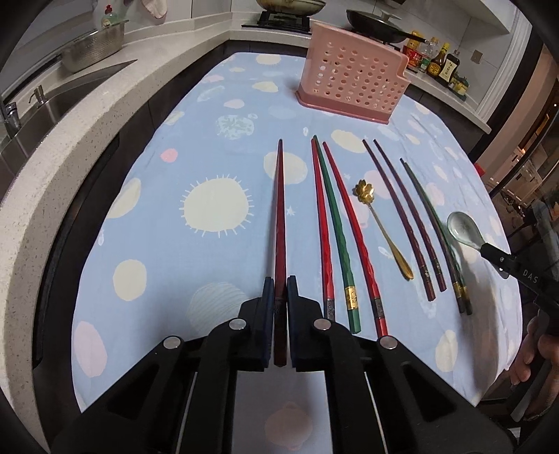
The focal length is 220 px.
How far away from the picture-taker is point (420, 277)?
186mm

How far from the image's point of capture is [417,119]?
41.2 cm

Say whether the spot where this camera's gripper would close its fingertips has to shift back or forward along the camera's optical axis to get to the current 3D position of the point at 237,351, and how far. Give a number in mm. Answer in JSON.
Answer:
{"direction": "back", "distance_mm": 67}

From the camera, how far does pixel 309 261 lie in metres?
0.178

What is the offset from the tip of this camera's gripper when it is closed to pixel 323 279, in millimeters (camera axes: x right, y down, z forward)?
(36, 9, 40)

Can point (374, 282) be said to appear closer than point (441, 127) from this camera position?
Yes

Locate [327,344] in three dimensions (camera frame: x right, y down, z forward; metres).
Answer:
(0.016, 0.040, 0.064)

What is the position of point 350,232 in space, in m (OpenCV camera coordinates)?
(0.068, 0.005, 0.200)

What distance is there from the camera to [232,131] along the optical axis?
0.804ft

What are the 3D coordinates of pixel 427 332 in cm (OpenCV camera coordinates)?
(14.4, 10.4, 15.5)

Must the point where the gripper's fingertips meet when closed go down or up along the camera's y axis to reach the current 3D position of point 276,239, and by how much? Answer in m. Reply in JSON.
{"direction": "up", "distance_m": 0.025}

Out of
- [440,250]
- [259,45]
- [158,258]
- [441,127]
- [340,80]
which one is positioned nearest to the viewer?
[158,258]

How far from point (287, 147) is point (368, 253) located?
152 millimetres

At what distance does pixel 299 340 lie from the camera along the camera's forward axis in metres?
0.069

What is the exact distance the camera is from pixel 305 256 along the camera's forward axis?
0.180 meters

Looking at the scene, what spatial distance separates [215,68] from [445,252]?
55.0cm

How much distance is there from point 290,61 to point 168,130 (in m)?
0.371

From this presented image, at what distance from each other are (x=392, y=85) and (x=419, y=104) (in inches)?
12.12

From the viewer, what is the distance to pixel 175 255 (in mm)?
160

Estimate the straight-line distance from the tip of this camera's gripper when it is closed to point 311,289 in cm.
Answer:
4.6

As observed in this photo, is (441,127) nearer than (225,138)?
No

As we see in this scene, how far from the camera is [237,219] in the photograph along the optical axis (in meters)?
0.187

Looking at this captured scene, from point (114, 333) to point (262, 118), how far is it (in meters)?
0.299

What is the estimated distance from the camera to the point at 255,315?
83mm

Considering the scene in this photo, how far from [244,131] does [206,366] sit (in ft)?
0.837

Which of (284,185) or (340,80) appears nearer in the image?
(284,185)

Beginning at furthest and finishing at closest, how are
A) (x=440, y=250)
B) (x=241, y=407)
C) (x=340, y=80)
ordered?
(x=340, y=80), (x=440, y=250), (x=241, y=407)
